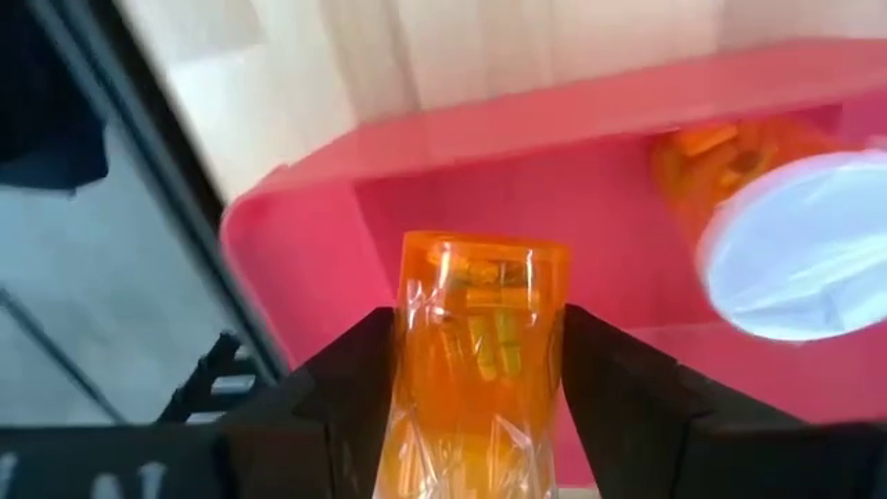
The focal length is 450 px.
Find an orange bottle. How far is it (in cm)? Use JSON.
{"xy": [478, 347], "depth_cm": 9.0}
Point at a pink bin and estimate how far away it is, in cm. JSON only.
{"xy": [458, 180], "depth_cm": 16.3}
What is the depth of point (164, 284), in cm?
86.6
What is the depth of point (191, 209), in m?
0.17
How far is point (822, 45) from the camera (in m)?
0.12
